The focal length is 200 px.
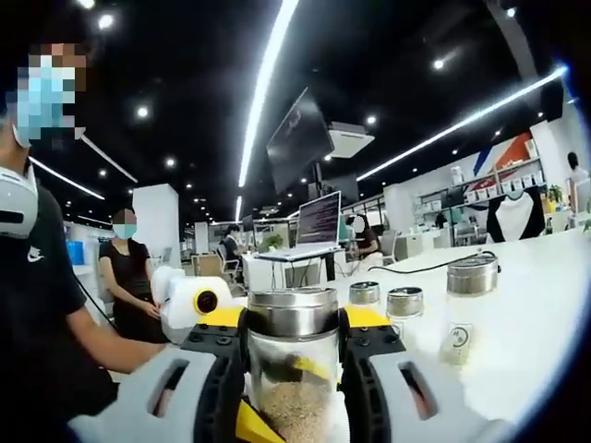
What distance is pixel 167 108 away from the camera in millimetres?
2139

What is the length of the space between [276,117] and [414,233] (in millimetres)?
3258

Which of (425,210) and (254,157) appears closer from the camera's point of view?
(254,157)

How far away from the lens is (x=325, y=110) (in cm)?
281.9

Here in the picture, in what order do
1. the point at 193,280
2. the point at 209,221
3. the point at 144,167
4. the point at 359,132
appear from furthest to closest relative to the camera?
1. the point at 209,221
2. the point at 144,167
3. the point at 359,132
4. the point at 193,280

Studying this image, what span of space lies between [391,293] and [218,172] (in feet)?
16.496

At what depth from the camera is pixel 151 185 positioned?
4570mm

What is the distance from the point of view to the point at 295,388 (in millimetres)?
74

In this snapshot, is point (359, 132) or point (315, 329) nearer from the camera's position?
point (315, 329)

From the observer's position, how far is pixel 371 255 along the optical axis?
7.399 ft

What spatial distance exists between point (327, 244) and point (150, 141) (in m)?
3.871

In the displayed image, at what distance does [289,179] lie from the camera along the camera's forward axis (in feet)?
3.346

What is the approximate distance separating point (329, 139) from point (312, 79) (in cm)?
217.8

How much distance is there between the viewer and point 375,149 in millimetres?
4125

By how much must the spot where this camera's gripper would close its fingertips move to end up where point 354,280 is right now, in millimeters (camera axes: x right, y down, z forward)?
(206, 156, 525)

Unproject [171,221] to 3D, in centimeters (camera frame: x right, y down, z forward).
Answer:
(-326.8, 0.1, 449.5)

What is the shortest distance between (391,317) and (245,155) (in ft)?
11.742

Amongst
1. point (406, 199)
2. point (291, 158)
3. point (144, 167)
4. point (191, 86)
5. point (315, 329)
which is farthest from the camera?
point (406, 199)

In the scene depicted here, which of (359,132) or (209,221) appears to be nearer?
(359,132)

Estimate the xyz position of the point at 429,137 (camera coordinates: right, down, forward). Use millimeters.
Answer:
(2717, -1656, 2922)

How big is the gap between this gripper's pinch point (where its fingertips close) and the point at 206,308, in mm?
99

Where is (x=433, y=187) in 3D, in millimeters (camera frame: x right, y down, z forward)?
(3906, -927, 4361)

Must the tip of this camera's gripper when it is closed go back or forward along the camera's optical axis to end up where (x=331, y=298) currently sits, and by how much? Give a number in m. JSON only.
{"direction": "back", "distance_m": 0.035}

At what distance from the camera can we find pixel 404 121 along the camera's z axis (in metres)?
2.991

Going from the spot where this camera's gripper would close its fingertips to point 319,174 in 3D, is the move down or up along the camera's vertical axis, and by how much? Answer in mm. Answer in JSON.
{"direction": "up", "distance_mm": 294}

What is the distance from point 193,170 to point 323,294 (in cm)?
503.6

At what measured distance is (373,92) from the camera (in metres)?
2.342
